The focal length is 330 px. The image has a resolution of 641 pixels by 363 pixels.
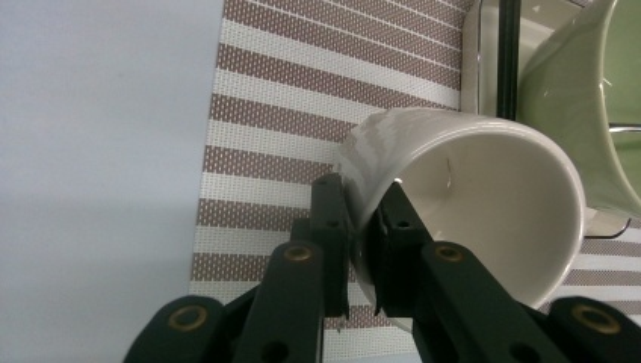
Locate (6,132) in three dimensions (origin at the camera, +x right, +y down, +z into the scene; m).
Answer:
(-0.110, -0.017, 0.114)

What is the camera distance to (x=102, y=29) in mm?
126

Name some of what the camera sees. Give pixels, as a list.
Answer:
- cream cup (484, 220)

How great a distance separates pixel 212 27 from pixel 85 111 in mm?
61

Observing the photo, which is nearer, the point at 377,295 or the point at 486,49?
the point at 377,295

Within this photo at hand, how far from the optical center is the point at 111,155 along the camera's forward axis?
0.414 ft

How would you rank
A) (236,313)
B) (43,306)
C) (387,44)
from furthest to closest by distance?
(387,44) → (43,306) → (236,313)

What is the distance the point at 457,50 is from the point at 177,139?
0.165 metres

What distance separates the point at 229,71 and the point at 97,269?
0.095 metres

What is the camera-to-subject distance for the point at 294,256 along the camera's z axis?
2.81 inches

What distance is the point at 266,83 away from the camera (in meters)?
0.150

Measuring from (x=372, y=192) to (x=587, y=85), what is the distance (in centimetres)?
12.1

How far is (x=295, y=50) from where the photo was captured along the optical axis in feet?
0.511

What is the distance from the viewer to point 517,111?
0.180 m

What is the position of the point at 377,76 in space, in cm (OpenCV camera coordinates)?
(3.0, -5.5, 17.3)

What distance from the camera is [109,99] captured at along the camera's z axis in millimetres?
126

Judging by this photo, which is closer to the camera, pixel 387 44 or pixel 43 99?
pixel 43 99

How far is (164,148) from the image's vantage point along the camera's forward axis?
0.133 m
